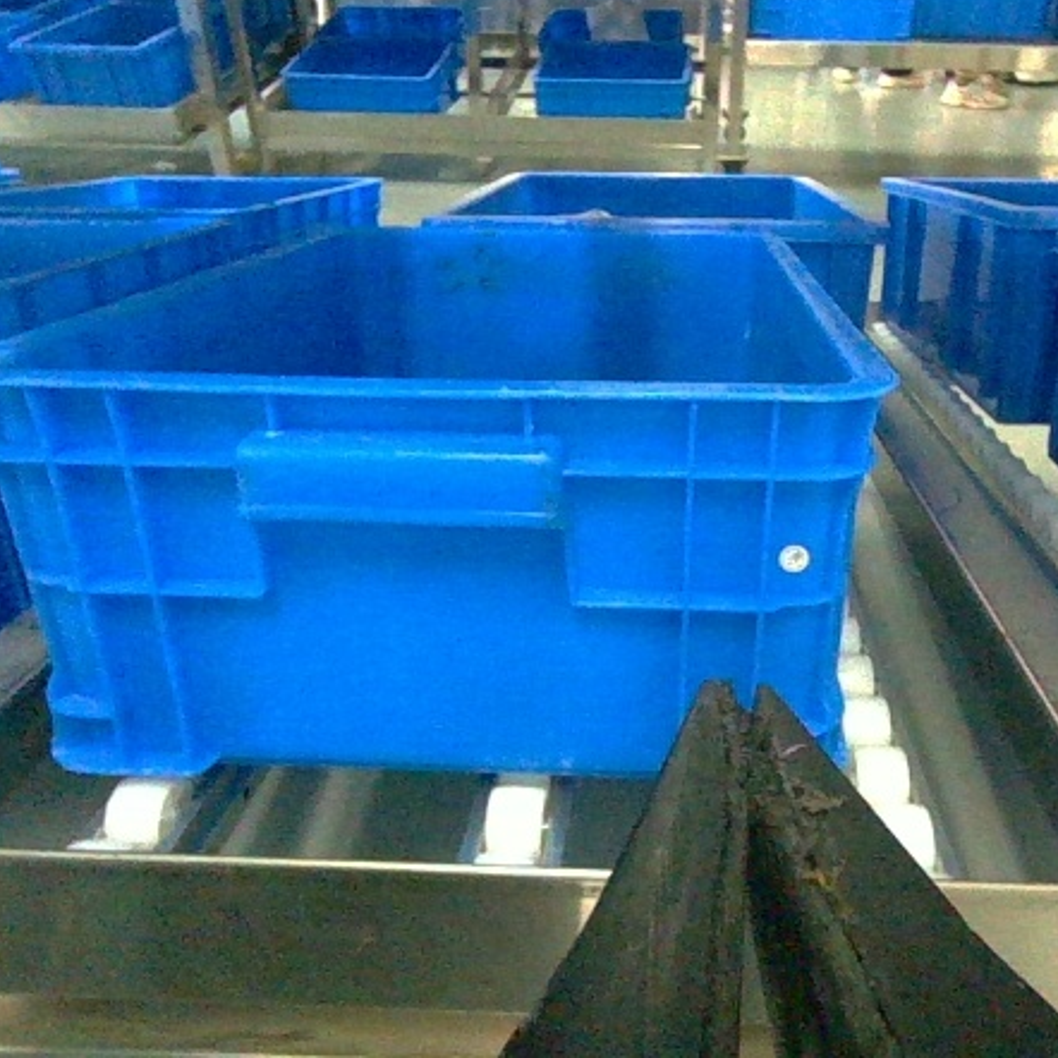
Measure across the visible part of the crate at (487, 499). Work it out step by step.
True span ~ 29.3 cm
Edge pixels: (5, 499), (855, 499)
Span in pixels = 855 - 5 = 850 px
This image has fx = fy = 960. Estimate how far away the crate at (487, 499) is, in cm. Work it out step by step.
Depth = focal length * true span / span in pixels = 960 * 29.3 / 850 = 33.1 cm
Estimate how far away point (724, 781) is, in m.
0.082
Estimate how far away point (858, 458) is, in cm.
31.5
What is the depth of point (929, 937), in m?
0.069
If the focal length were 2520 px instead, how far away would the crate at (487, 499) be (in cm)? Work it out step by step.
Depth = focal length * true span / span in pixels = 2520 * 29.3 / 850 = 86.9 cm
